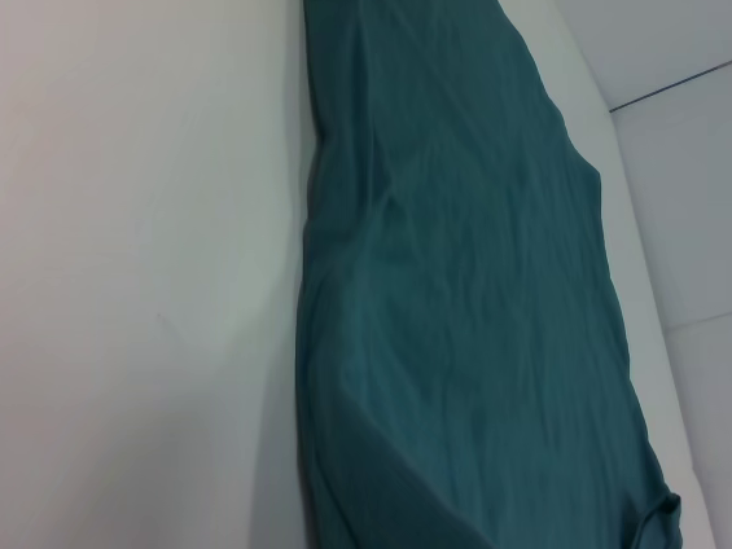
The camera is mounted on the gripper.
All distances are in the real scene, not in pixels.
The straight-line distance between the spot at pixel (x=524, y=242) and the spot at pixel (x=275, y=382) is 331 mm.
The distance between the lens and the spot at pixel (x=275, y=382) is 239 mm.
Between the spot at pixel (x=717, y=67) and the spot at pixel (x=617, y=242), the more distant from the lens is the spot at pixel (x=717, y=67).
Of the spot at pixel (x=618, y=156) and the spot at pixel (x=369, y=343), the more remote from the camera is the spot at pixel (x=618, y=156).
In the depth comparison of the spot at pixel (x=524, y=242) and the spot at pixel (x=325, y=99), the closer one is the spot at pixel (x=325, y=99).
